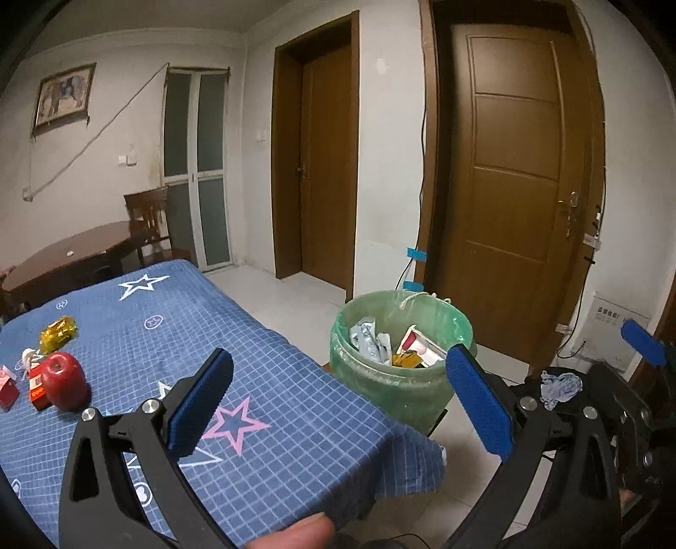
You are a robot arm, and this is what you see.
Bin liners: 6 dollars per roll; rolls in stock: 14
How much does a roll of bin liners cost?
6 dollars

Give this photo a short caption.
Gripper over a covered table indoors

What depth would a depth sensor at the camera report for the spot at 397,414, in meters? A rough figure will do.
0.34 m.

Is the spot at 224,322 more in the foreground than the spot at 538,172? Reply YES or NO.
YES.

What is the distance between the camera and the blue star cloth located at 140,321, in meters? A rough figure will do.
0.36 m.

Which object has the greater depth, the table located at 254,486 or the spot at 499,167?
The spot at 499,167.

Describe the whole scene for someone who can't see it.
A wide-angle view shows a room with pale walls, brown doors and a light floor. In front is a surface covered by a blue checked cloth with stars, holding a red apple and a few small items, next to a green-lined bin with rubbish in it. Dark gripper jaws with blue pads reach in from the bottom, and a round wooden table and chair stand at the back left.

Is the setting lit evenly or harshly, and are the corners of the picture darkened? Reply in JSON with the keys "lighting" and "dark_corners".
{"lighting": "even", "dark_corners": true}

